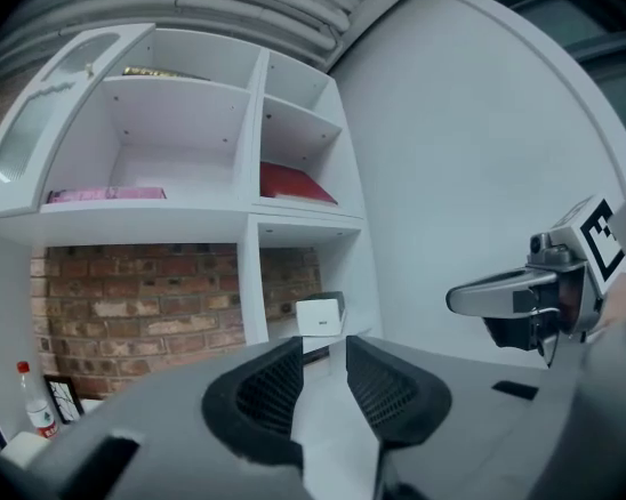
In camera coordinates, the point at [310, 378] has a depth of 20 inches.
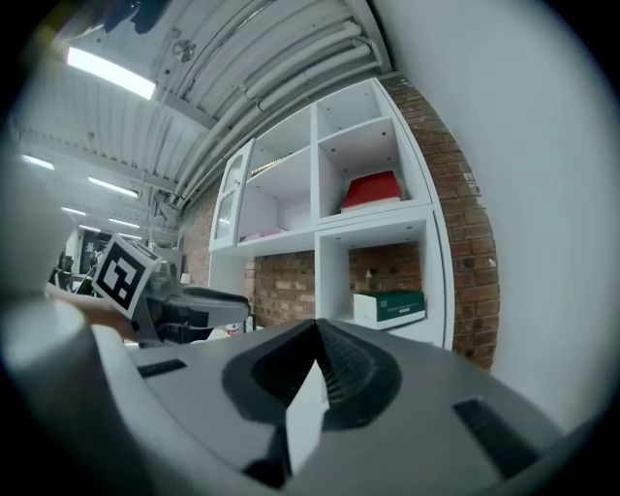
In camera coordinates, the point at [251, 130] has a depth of 47 inches.
